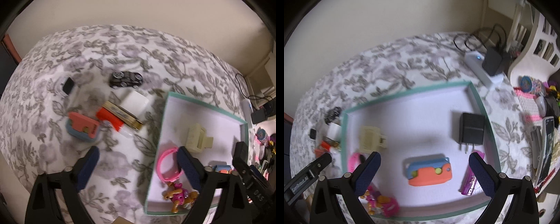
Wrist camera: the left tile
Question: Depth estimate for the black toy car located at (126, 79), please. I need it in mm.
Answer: 201 mm

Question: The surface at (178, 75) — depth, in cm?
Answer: 23.3 cm

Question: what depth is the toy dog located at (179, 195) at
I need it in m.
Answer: 0.140 m

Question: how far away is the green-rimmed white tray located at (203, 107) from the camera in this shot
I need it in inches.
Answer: 8.1 in

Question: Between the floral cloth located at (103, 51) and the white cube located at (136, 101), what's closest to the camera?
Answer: the white cube

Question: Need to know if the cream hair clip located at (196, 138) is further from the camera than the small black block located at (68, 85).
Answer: no

